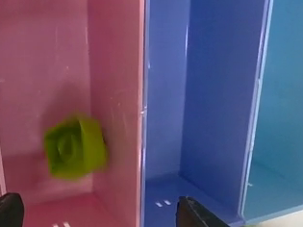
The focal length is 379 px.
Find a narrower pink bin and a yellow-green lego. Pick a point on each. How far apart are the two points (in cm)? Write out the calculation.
Narrower pink bin: pixel (62, 22), depth ≈ 22.7 cm
Yellow-green lego: pixel (75, 146), depth ≈ 24.0 cm
Offset in the image plane ≈ 7.5 cm
Depth offset = 24.0 - 22.7 = 1.3 cm
Total distance = sqrt(offset in the image plane^2 + depth offset^2) = sqrt(7.5^2 + 1.3^2) = 7.6 cm
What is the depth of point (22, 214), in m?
0.15
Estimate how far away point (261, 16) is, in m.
0.20
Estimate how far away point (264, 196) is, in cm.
27.6
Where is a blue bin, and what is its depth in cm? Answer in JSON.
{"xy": [206, 71], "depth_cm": 25.3}
